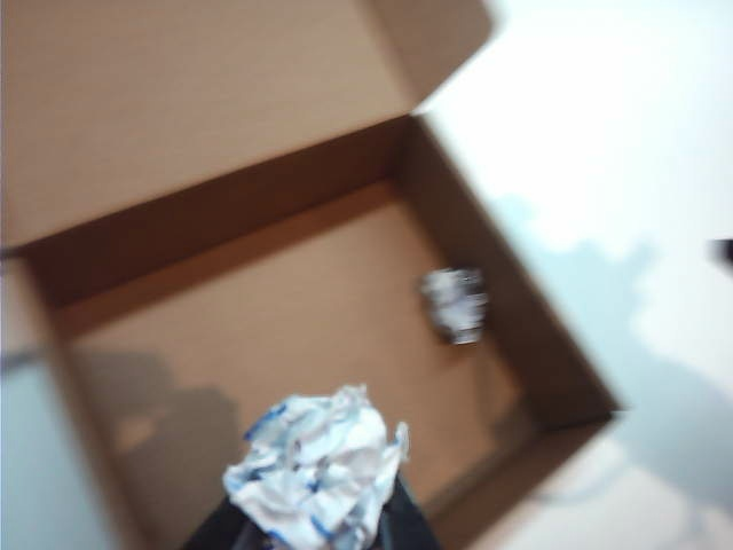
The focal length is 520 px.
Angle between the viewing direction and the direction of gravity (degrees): 25 deg
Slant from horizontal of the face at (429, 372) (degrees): 0 deg
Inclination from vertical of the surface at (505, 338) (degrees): 12 deg
